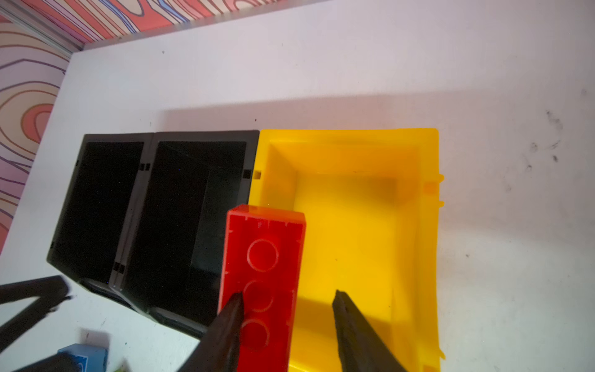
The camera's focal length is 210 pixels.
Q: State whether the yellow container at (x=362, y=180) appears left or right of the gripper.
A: right
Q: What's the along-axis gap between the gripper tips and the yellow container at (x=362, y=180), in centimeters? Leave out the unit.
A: 12.1
